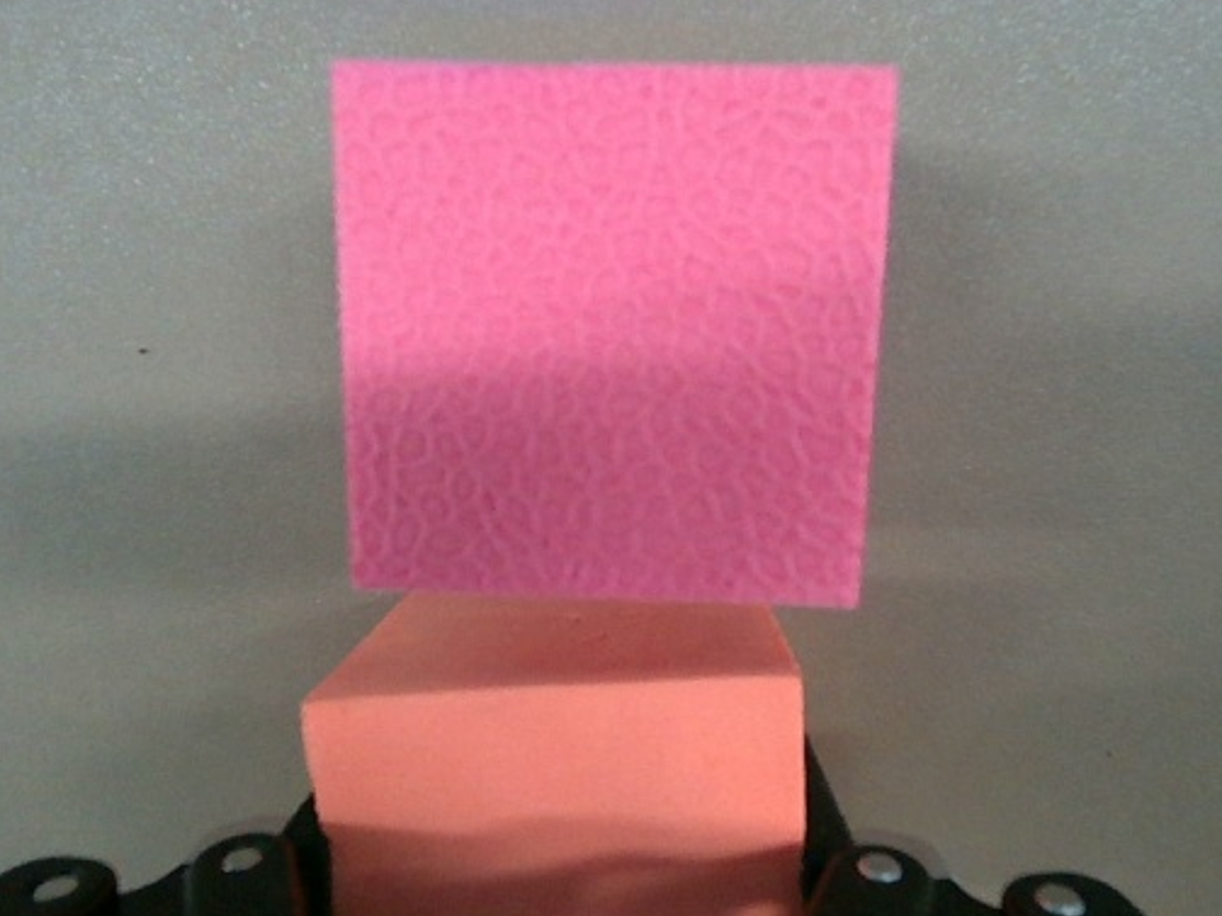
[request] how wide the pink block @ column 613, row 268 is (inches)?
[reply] 2.2 inches
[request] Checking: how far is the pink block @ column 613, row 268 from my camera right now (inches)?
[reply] Close to 3.9 inches.
